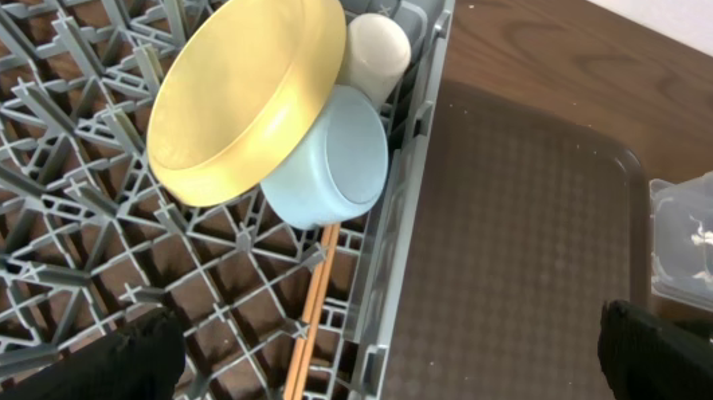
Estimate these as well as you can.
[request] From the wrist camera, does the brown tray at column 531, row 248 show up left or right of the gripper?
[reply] right
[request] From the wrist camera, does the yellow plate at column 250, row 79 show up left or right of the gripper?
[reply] left
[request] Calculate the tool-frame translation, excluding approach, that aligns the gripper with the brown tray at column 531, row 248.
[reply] right by 151 millimeters, down by 199 millimeters
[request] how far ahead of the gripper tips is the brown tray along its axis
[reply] 304 millimeters
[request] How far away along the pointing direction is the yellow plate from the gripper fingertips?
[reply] 201 millimeters
